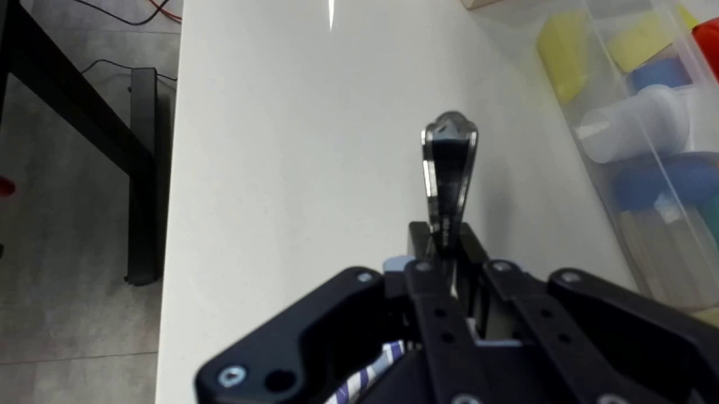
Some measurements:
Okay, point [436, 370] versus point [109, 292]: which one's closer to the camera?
Point [436, 370]
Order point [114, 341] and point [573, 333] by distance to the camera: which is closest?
Point [573, 333]
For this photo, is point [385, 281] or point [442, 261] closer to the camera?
Point [385, 281]
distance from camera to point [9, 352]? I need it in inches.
37.9 inches
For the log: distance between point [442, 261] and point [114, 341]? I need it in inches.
43.0 inches
